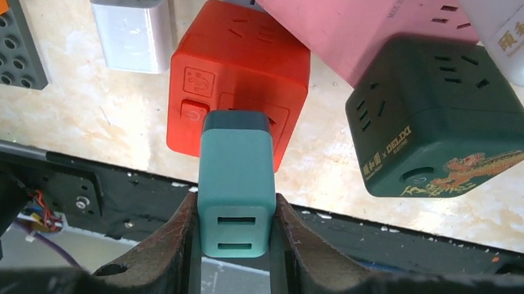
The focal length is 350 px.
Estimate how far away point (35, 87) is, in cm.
26.6
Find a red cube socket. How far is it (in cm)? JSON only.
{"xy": [240, 60], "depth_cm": 15.1}
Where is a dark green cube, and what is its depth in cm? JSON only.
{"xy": [443, 129], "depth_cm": 13.2}
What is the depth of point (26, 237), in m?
0.435
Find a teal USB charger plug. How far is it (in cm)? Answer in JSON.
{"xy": [235, 200], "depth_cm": 11.2}
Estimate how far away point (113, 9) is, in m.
0.197
